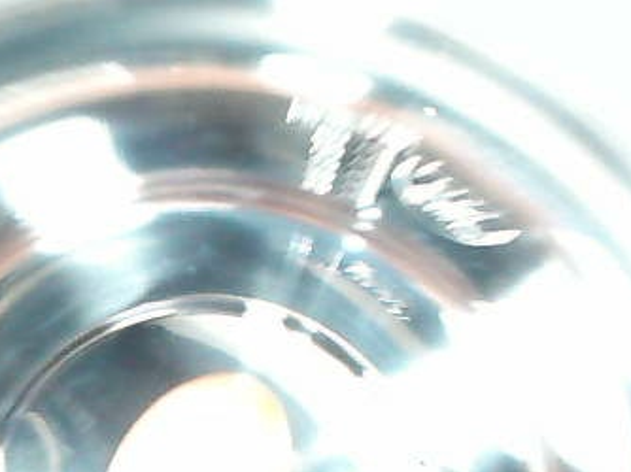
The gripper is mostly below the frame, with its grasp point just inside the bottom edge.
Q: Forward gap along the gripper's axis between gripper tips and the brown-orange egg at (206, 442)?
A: 11.6cm
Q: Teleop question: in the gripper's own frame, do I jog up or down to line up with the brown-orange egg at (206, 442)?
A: down
